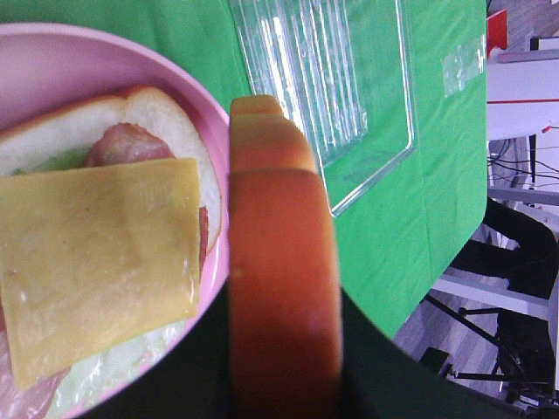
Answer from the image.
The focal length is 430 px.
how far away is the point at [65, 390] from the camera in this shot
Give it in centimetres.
18.6
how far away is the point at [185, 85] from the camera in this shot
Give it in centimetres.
21.1
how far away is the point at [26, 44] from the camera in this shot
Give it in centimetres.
16.3
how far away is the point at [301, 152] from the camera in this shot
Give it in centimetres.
9.0
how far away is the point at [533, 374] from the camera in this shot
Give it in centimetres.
187.1
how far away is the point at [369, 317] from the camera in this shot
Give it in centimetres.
44.0
